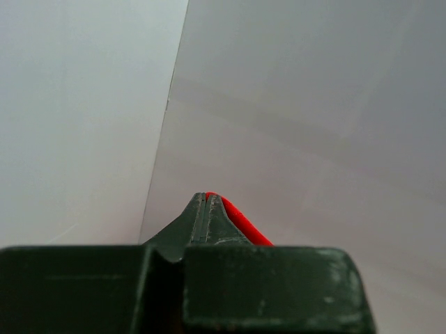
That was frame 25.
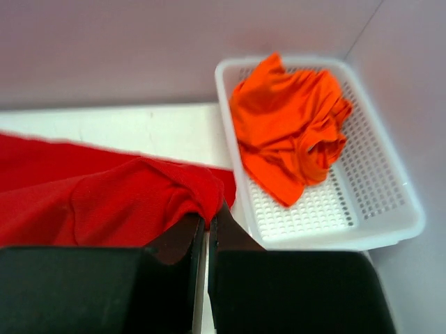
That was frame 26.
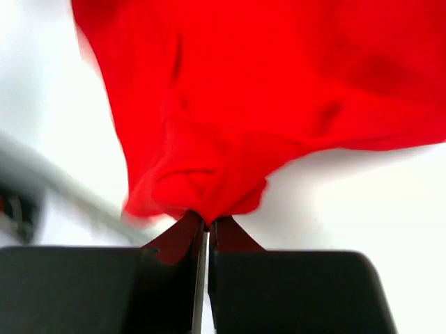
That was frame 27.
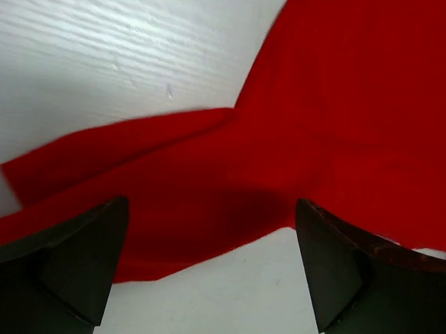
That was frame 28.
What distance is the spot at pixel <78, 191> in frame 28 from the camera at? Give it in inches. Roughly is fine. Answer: 6 in
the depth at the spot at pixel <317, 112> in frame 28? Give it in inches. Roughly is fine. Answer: 9 in
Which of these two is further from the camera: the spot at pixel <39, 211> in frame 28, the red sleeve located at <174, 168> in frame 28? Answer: The red sleeve located at <174, 168> in frame 28
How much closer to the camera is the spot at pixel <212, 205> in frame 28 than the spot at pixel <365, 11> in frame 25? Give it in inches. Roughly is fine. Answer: 10 in
